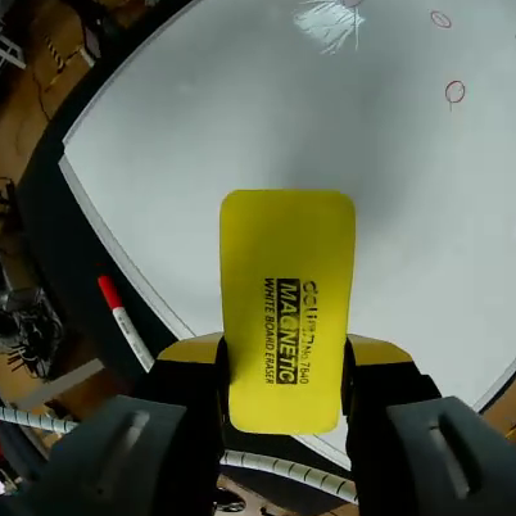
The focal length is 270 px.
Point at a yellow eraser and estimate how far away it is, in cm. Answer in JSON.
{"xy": [288, 240], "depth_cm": 9.6}
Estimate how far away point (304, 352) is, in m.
0.097
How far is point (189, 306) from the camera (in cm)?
22.6
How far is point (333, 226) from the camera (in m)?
0.098
